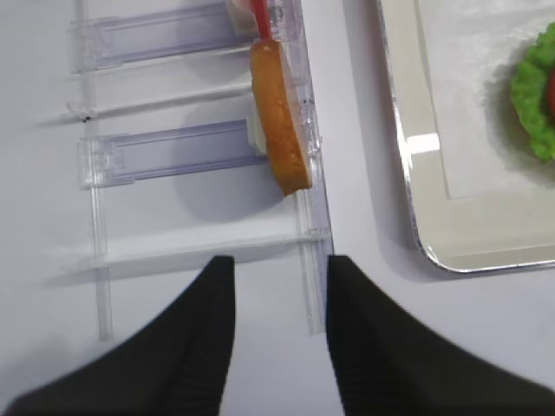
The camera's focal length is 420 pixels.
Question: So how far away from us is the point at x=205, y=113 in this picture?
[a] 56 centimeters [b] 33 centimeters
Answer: [b] 33 centimeters

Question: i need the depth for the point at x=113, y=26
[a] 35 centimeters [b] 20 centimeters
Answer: [a] 35 centimeters

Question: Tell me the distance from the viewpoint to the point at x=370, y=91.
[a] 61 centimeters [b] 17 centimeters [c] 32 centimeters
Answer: [c] 32 centimeters

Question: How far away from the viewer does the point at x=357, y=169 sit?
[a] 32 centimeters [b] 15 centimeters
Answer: [a] 32 centimeters

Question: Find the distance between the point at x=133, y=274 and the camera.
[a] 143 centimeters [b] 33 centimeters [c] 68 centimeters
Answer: [b] 33 centimeters

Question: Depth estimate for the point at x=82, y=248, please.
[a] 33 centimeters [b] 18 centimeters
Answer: [a] 33 centimeters

